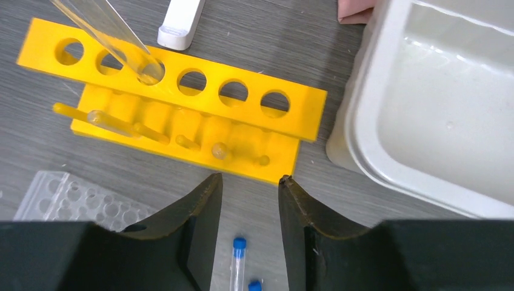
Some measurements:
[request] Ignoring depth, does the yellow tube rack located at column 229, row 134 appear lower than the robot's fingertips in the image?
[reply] No.
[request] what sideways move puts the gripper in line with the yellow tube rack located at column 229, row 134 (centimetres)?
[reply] Left by 2.1 centimetres.
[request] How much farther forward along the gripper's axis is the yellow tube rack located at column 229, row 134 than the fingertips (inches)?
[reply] About 3.9 inches.
